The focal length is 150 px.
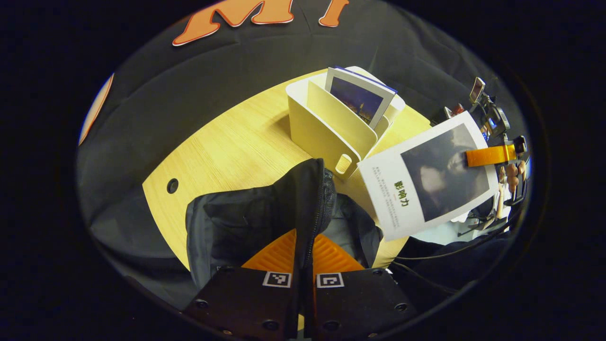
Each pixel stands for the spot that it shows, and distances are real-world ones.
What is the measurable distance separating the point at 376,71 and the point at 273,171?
1175 mm

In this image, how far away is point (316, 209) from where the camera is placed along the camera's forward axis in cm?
12.1

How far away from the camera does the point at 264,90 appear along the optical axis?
53.8 cm

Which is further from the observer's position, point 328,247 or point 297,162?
point 297,162

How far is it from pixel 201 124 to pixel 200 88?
0.581 ft

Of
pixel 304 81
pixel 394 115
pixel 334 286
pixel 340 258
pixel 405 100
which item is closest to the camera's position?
pixel 334 286

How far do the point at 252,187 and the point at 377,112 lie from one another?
14.33 inches

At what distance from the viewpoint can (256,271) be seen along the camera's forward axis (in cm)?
6.6

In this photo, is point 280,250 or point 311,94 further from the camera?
point 311,94

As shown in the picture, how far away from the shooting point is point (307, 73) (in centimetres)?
58.8

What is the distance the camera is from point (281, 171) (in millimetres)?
409

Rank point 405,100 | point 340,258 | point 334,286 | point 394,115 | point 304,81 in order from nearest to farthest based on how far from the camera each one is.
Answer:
point 334,286 → point 340,258 → point 304,81 → point 394,115 → point 405,100

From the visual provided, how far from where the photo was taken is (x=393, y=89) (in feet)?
0.764

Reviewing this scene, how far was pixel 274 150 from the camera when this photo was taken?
438 millimetres

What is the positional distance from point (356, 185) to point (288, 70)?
585mm

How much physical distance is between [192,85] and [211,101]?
0.384ft

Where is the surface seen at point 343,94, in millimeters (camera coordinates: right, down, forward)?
(102, -220, 310)

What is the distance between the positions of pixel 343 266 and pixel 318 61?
32.57 inches

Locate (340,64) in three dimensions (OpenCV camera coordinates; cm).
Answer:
(22.7, -73.3, 64.5)

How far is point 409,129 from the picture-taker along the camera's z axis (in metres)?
0.501

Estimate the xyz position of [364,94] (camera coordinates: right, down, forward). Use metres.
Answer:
(0.140, -0.202, 0.275)

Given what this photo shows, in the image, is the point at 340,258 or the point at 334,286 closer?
the point at 334,286

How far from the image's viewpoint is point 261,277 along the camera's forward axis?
61 mm
